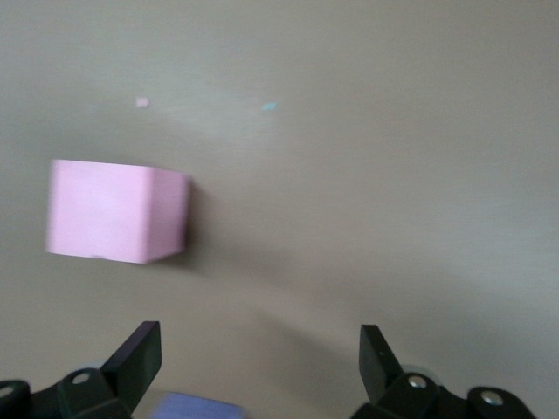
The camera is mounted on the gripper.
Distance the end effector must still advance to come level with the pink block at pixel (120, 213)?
Looking down the gripper's axis, the fingertips are behind the pink block at pixel (120, 213) by 43 millimeters.
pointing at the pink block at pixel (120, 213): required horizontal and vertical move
To aim the arm at the pink block at pixel (120, 213), jog it 87 millimeters to the left and 59 millimeters up.
